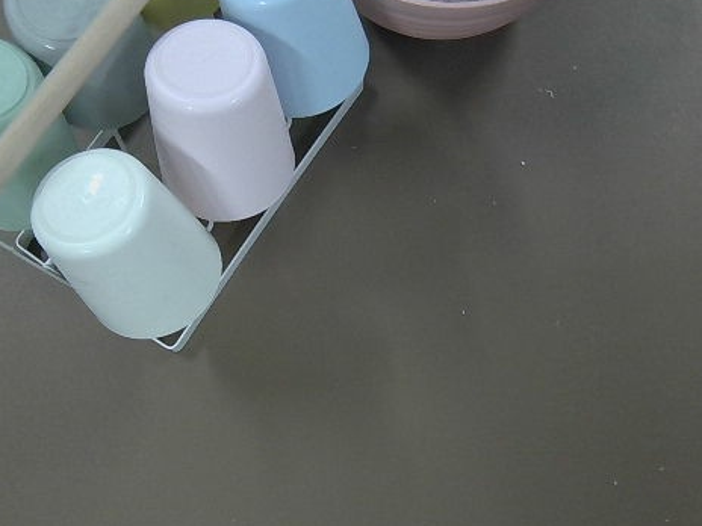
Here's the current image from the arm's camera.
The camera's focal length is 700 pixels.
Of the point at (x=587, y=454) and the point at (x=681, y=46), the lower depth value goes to the point at (x=587, y=454).
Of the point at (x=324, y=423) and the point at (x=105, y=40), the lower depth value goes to the point at (x=105, y=40).
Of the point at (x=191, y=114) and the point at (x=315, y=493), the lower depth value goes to the point at (x=191, y=114).
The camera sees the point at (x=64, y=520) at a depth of 0.429 meters.
